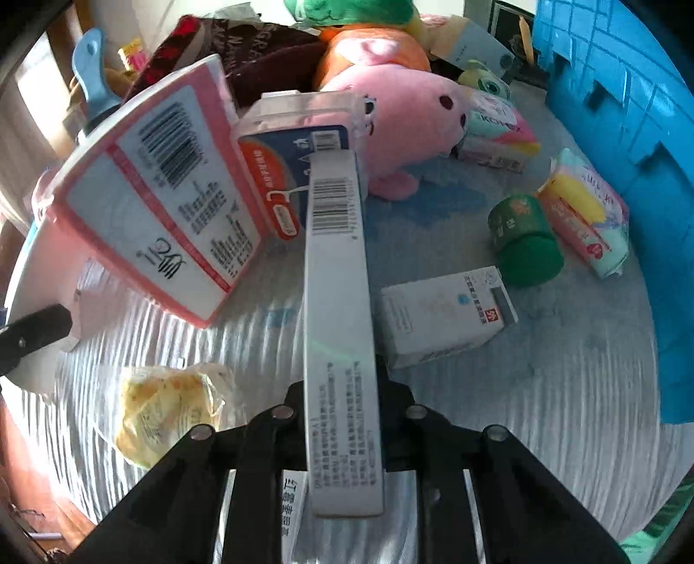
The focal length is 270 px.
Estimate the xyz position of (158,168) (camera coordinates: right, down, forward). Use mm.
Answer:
(-75, -51, 79)

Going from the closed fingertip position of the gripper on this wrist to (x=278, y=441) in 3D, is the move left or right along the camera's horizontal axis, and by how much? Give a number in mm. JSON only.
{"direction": "left", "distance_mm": 21}

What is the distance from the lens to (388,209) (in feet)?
0.560

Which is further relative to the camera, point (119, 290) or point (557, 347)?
point (119, 290)

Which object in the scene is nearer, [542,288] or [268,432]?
[268,432]

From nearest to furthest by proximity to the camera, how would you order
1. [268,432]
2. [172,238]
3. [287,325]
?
[268,432] < [172,238] < [287,325]

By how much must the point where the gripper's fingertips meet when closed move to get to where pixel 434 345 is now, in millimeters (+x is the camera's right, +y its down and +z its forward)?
(37, -15, -22)

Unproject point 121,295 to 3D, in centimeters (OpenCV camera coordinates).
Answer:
(-19.0, 0.1, 16.8)

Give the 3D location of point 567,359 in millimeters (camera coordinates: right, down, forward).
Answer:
(134, 39, 115)

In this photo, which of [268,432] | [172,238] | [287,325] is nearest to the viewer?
[268,432]

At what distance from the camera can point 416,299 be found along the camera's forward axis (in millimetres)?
115

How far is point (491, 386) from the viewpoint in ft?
0.384

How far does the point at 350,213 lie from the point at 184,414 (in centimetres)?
12.4

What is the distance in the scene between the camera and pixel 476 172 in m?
0.183

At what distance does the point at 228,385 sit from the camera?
12.3 cm

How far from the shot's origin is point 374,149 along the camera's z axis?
0.439ft

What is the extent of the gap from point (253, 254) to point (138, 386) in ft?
0.342

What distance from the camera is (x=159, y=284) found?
4.13 inches

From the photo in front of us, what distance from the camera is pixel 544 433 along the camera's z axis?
10.0 centimetres

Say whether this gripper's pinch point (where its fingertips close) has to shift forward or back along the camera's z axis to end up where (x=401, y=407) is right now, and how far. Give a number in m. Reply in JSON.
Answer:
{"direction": "back", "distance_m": 0.042}

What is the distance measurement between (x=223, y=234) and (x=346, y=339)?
0.305 feet

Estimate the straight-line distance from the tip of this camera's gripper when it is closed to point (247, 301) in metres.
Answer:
0.067

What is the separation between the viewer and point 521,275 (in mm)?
134

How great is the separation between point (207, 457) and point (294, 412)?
0.109 ft

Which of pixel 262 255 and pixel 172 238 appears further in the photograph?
pixel 262 255

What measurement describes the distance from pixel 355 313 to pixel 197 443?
0.066 meters

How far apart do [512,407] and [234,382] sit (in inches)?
5.77
